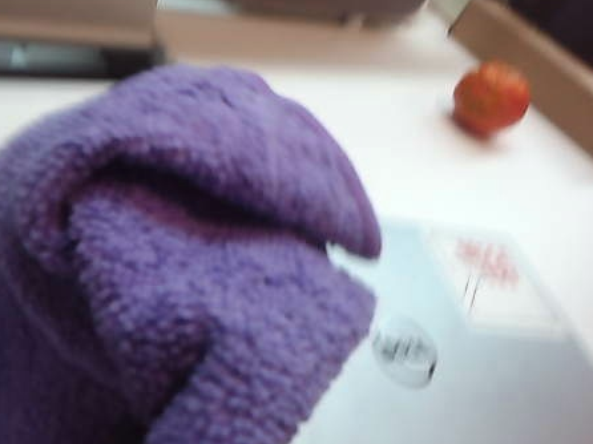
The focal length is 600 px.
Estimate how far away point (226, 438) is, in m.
0.08
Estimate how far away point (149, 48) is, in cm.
58.4
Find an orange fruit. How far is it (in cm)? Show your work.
Position in the image: (489, 99)
Endpoints: (471, 69), (507, 128)
Apparent size = sqrt((507 - 471)^2 + (128 - 69)^2) = 69 px
Real size: about 7.7 cm
Distance from the camera = focal length * real size / apparent size = 600 * 7.7 / 69 = 67.0 cm
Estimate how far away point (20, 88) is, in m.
0.46
